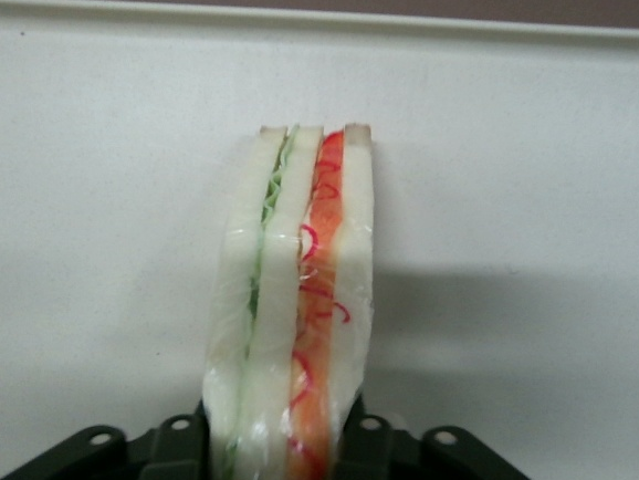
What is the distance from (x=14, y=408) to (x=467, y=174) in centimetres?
23.8

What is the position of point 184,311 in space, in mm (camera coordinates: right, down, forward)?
(-63, 33, 198)

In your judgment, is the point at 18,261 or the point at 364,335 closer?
the point at 364,335

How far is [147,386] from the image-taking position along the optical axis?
0.658ft

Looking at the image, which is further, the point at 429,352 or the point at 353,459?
the point at 429,352

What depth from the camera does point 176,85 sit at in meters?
0.19

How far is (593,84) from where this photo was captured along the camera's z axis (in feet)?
0.64

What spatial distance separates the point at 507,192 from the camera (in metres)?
0.20

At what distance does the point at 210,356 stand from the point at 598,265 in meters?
0.18

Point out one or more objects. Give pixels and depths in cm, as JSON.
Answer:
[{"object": "sandwich", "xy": [294, 312], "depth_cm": 12.6}]

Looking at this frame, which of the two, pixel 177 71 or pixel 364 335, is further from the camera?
pixel 177 71

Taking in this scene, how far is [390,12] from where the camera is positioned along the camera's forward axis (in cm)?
19.2

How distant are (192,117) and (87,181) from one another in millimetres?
55

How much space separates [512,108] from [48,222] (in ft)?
0.71

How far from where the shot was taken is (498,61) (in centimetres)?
19.3

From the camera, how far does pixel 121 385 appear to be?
0.657 feet

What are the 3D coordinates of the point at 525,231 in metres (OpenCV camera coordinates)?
(0.097, -0.004, 0.200)

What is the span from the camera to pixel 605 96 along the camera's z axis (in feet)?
0.64
